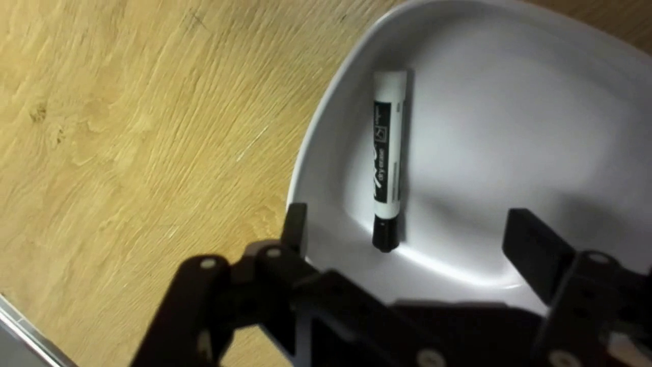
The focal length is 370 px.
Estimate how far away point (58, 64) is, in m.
0.304
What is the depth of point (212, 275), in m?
0.103
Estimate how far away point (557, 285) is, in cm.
12.5
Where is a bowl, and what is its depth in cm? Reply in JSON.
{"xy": [489, 102], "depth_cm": 21.0}
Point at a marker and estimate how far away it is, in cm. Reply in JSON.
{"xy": [389, 153], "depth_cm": 22.6}
